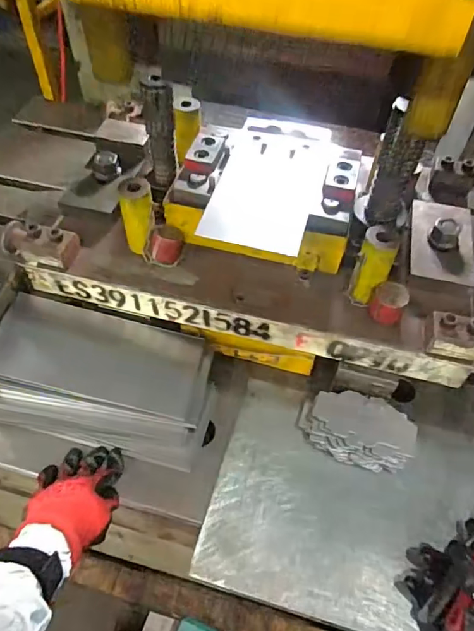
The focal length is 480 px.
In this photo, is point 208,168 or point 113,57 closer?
point 113,57

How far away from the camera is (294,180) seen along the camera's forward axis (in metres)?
0.62

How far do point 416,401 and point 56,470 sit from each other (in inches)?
18.95

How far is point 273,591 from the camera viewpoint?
0.52 m

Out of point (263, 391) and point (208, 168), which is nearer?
point (208, 168)

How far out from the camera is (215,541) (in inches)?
21.62

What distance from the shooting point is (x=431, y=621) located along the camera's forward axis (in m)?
0.50

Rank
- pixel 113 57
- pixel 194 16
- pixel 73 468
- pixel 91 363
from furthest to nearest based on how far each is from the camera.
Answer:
pixel 91 363
pixel 73 468
pixel 113 57
pixel 194 16

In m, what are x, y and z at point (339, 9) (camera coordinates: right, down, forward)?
(0.043, -0.129, 0.204)

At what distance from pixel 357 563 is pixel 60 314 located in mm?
482

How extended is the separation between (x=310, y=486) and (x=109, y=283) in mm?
365

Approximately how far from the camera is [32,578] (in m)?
0.41

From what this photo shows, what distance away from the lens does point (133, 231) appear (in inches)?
24.36

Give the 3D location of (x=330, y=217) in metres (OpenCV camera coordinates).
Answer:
(0.113, -0.119, 0.584)

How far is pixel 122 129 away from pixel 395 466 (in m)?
0.62

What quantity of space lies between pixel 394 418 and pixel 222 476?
22.7 centimetres

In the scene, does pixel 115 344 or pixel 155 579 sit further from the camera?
pixel 155 579

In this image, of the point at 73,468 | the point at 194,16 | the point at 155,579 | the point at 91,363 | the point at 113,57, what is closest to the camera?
the point at 194,16

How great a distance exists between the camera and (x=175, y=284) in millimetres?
625

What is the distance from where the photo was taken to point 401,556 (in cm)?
55.6

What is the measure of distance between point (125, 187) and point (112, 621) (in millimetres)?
1177

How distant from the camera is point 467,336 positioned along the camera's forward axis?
1.783ft

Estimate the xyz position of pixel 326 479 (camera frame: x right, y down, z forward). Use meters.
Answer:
(0.113, 0.209, 0.613)
